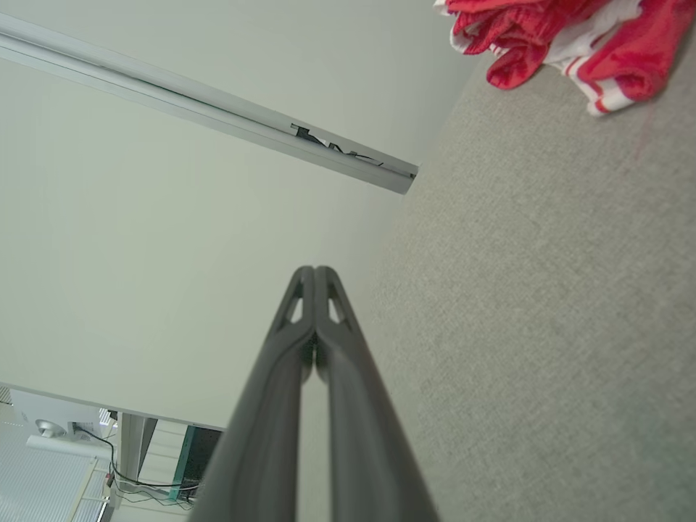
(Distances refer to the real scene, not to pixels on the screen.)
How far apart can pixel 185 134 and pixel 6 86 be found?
317 millimetres

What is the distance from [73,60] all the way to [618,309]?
0.789m

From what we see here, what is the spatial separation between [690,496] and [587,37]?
0.684ft

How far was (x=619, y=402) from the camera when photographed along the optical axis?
149 millimetres

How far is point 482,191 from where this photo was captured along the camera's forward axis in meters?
0.272

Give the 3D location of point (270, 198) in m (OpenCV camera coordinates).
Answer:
(-0.160, -0.132, 0.722)

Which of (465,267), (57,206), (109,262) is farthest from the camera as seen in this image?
(109,262)

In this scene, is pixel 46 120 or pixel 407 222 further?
pixel 46 120

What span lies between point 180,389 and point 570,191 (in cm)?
116.7

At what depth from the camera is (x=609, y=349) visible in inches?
6.21

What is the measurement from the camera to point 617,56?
172mm

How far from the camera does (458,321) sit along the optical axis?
250 mm

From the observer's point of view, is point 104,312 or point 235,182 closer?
point 235,182

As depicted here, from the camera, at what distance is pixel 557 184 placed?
207 mm

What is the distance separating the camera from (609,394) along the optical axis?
15.3cm

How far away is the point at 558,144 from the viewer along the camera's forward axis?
21.4cm

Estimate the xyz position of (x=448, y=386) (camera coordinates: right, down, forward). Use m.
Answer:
(0.066, 0.083, 0.242)

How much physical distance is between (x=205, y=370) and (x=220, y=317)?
233 millimetres

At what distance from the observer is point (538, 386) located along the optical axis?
0.599 ft

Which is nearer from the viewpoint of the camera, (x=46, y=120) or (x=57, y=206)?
(x=46, y=120)

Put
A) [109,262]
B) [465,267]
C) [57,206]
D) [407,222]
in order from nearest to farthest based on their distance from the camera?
[465,267], [407,222], [57,206], [109,262]

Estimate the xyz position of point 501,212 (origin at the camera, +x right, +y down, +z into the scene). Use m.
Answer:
(0.102, -0.033, 0.244)

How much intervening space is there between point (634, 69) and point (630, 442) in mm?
160
